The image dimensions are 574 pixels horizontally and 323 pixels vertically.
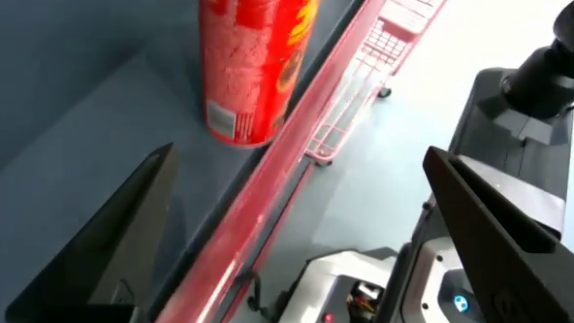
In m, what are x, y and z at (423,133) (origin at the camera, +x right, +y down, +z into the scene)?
(0.672, -0.137, 1.589)

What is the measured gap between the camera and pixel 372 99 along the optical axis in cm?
159.1

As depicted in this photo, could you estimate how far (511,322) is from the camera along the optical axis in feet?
0.27

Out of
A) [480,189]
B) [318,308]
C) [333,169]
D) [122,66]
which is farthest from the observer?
[333,169]

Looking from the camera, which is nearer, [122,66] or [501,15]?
[122,66]

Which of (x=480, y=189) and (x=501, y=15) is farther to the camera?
(x=501, y=15)

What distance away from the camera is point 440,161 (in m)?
0.12

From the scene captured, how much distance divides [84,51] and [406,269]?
41.0 cm

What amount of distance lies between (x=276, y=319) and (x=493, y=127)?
2.451ft

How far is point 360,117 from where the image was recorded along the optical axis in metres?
1.52

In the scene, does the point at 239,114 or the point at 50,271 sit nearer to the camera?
the point at 50,271

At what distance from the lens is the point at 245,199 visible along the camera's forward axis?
0.24m

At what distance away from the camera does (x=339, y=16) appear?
343mm

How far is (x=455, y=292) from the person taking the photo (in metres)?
0.36

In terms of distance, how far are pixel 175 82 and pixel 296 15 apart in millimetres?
147

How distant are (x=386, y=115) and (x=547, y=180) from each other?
119.1cm

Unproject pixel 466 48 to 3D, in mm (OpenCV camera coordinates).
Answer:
(1082, -677, 1950)

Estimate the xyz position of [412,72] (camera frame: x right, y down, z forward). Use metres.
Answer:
(0.693, -0.491, 1.783)

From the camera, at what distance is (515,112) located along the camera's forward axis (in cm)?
47.4

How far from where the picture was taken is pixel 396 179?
1.43 metres

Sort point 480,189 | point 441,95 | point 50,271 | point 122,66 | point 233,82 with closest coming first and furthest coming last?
point 50,271 < point 480,189 < point 233,82 < point 122,66 < point 441,95

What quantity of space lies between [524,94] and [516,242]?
470 millimetres

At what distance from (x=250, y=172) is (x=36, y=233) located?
14.5 cm
